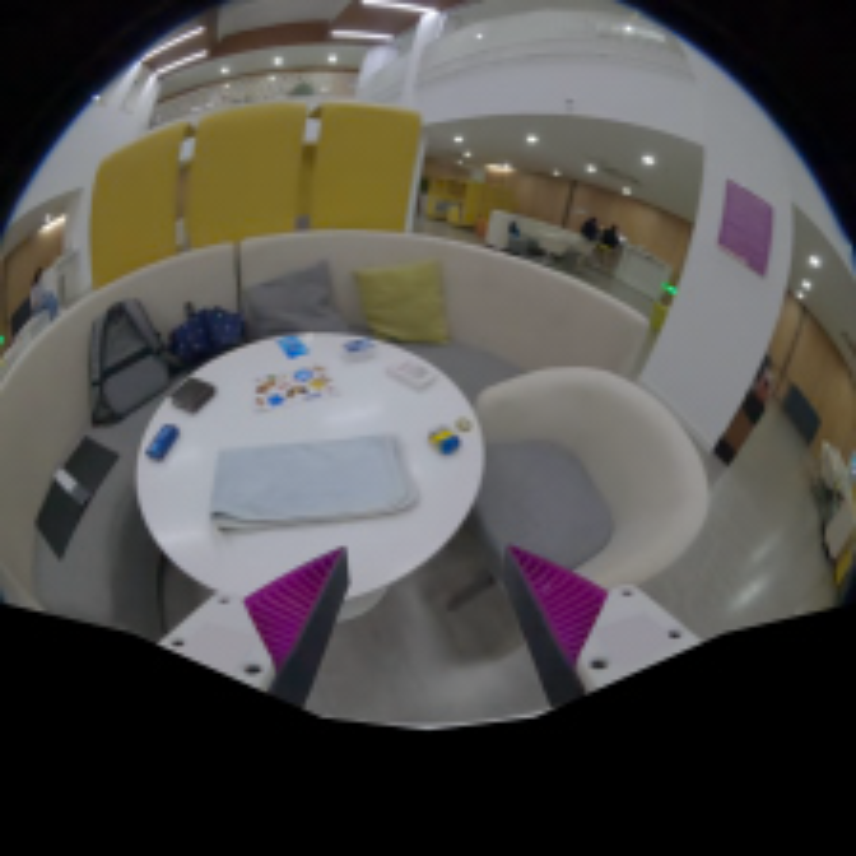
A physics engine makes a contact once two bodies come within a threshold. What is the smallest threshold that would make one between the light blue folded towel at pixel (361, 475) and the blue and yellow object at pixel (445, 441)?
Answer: 7.2cm.
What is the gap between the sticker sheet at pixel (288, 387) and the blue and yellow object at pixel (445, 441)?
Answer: 26.3cm.
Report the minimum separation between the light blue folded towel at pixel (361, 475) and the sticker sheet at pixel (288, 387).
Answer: 13.4cm.
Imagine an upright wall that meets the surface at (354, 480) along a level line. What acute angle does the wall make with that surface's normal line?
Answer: 1 deg.
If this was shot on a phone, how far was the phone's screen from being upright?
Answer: 42 deg.
